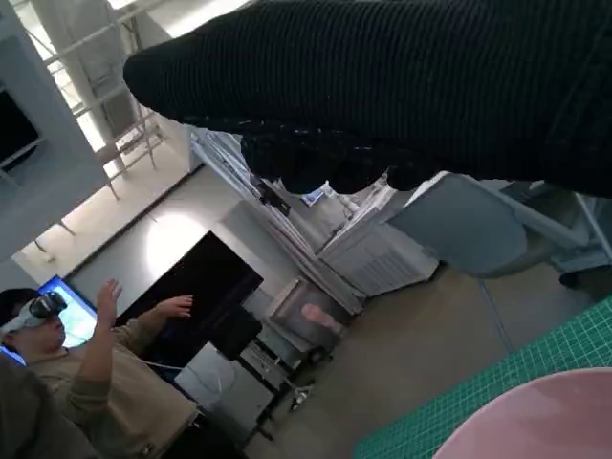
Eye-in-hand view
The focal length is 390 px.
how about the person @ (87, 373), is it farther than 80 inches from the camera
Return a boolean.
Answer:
False
